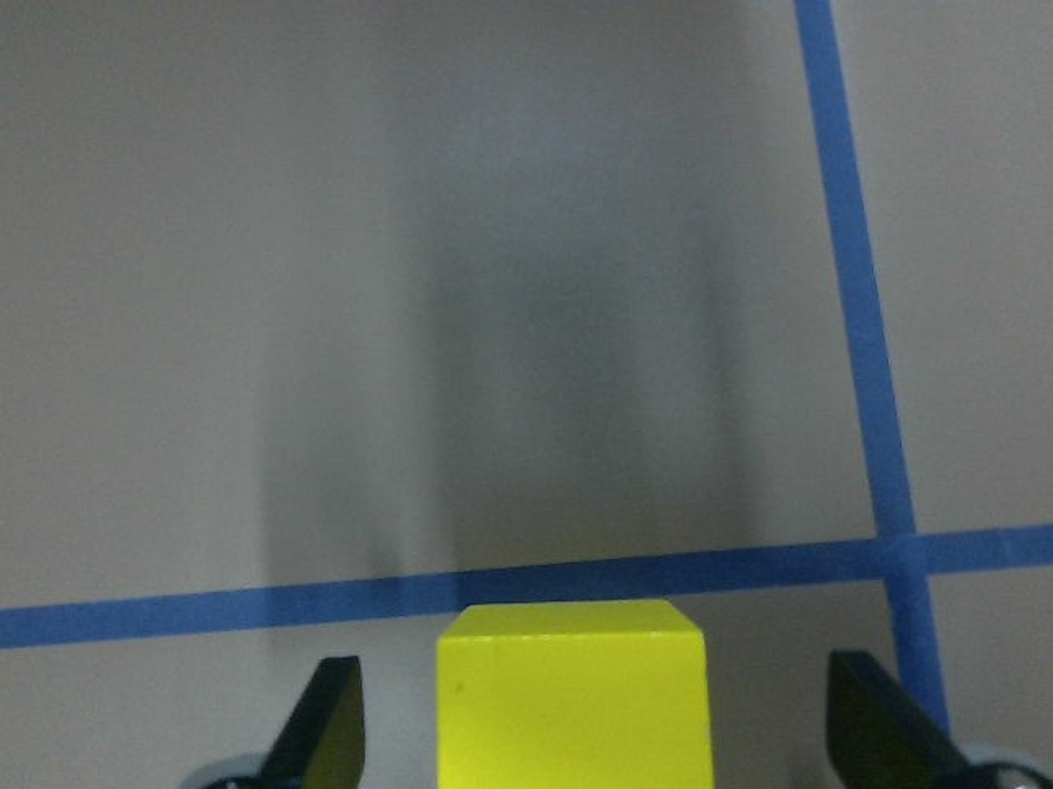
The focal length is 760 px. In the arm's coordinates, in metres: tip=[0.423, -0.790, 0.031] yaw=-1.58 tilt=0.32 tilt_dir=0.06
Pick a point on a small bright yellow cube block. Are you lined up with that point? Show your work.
Small bright yellow cube block: at (561, 694)
Spot straight below the gripper: (590, 670)
Error right in the image ≈ -0.006 m
Error up in the image ≈ -0.002 m
Image right, in the arm's axes = (cos(yaw), sin(yaw)) = (cos(-1.58), sin(-1.58)) = (-0.009, -1.000)
Image up, in the arm's axes = (-sin(yaw), cos(yaw)) = (1.000, -0.009)
Move = error right × image right + error up × image up = -0.006 × (-0.009, -1.000) + (-0.002) × (1.000, -0.009) = (-0.002, 0.006) m
New position = tip + move = (0.423, -0.790) + (-0.002, 0.006) = (0.421, -0.784) m
Length of the move = √((-0.002)² + 0.006²) = 0.006 m
Lined up (within 0.02 m)? 0.006 < 0.02, so yes
